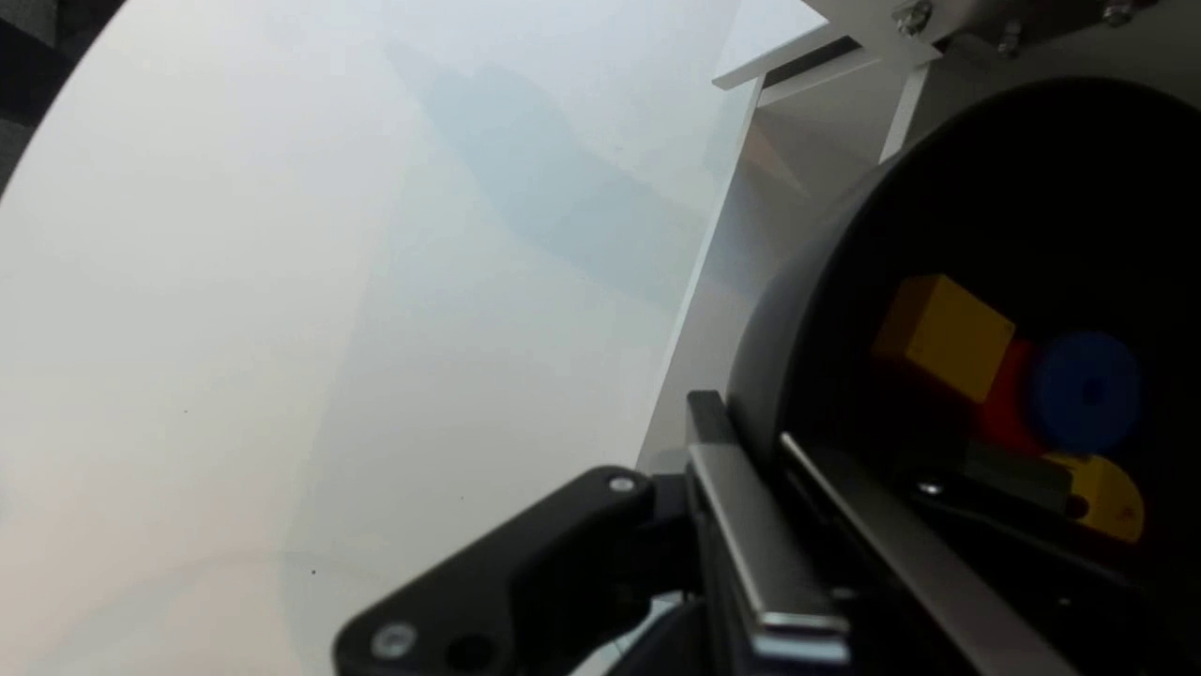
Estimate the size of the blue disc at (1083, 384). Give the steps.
Real size ≈ 3.4 cm
Edges: (1083, 332), (1083, 453)
Apparent size = 453 - 332 = 121 px
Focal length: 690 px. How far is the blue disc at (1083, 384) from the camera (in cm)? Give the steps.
Distance from the camera = focal length · real size / apparent size = 690 · 3.4 / 121 = 19.4 cm
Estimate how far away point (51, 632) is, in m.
0.33
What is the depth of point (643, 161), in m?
0.38
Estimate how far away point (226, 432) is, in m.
0.34
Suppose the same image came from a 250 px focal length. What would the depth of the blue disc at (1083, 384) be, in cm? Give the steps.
Distance from the camera = focal length · real size / apparent size = 250 · 3.4 / 121 = 7.0 cm
